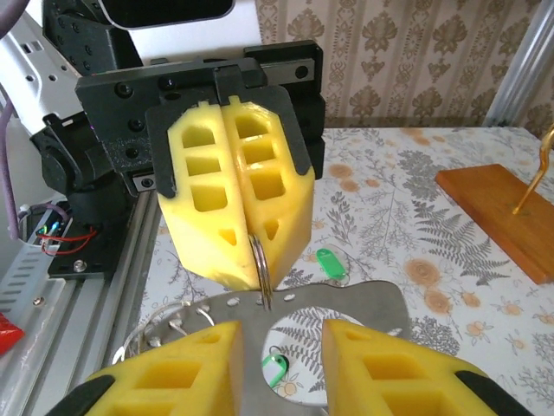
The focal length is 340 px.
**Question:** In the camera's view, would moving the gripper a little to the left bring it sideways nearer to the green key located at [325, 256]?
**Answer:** no

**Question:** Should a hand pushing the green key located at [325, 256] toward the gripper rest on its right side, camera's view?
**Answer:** yes

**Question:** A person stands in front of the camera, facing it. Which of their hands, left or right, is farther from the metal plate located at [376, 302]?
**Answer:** right

